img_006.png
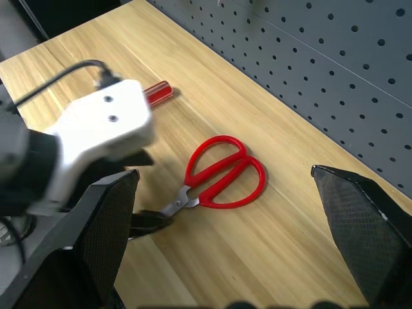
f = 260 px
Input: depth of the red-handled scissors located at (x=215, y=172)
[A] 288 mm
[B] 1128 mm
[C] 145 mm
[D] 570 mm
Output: A
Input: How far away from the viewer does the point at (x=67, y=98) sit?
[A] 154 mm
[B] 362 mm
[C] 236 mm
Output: B
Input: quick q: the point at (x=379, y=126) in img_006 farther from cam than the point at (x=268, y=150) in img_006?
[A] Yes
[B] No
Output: B
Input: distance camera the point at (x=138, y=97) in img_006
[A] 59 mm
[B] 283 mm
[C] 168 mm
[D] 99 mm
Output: C
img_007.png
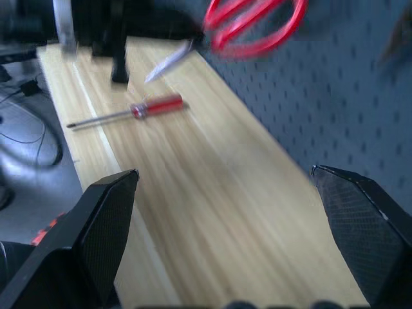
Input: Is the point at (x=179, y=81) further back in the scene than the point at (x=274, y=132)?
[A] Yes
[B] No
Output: A
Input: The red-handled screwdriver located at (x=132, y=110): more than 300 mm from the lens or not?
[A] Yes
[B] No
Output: A
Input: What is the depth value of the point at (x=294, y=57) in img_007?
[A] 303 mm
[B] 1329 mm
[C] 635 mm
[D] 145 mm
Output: A
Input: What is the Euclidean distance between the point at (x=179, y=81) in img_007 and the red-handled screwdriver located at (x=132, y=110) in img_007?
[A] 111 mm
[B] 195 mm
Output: A
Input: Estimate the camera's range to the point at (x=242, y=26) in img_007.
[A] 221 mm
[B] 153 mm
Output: A
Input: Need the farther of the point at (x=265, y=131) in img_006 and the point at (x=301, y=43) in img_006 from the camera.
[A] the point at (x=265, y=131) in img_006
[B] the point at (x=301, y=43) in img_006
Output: A
